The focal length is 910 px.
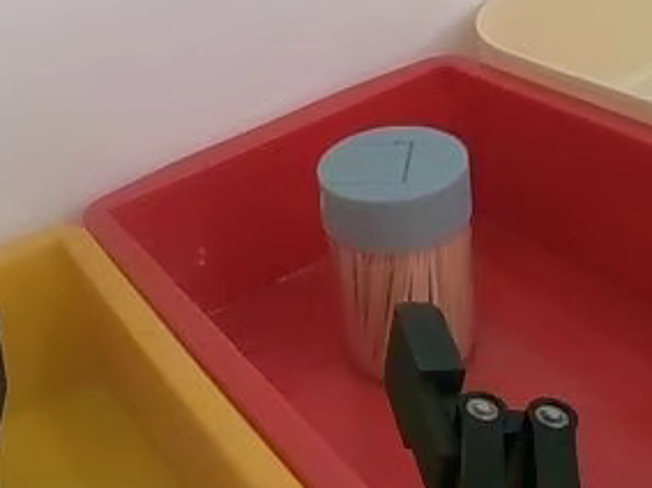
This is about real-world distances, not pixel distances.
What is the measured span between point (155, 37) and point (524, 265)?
0.182 m

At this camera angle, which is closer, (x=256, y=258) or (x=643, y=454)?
(x=643, y=454)

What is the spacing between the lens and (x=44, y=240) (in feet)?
1.092

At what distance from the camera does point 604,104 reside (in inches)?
14.35

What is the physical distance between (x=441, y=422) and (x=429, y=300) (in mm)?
165

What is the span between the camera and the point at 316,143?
0.391 m

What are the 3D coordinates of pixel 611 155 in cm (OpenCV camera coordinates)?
(10.2, -3.2, 35.2)

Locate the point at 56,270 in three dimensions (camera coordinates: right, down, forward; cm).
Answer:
(-10.2, 1.0, 33.4)

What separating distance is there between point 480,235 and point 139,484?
7.60 inches

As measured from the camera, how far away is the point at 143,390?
11.64 inches

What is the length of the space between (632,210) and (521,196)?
5.8 cm

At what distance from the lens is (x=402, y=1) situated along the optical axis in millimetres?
413

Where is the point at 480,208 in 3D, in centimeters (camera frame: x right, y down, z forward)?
(6.8, -1.6, 43.0)

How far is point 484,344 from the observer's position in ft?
1.196

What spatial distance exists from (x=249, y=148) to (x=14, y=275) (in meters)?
0.109

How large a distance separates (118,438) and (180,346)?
3.28 inches

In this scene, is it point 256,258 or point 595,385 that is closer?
point 595,385

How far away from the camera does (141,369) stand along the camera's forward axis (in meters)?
0.284

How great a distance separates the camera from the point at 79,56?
324mm

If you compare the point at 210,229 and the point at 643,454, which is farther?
the point at 210,229

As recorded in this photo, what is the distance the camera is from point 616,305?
1.234ft
